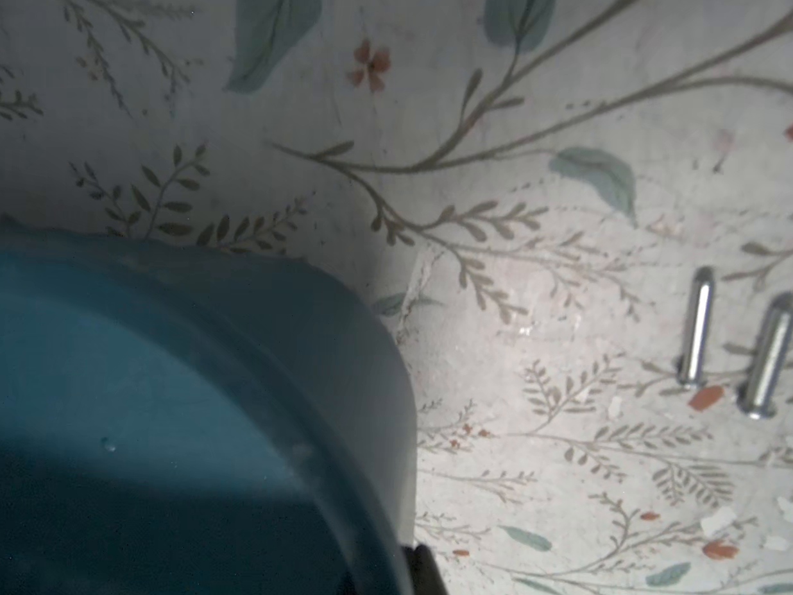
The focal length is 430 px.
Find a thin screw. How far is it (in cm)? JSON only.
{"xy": [781, 314], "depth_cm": 11.6}
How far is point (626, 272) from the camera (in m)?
0.12
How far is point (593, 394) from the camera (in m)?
0.14
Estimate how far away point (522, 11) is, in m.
0.09
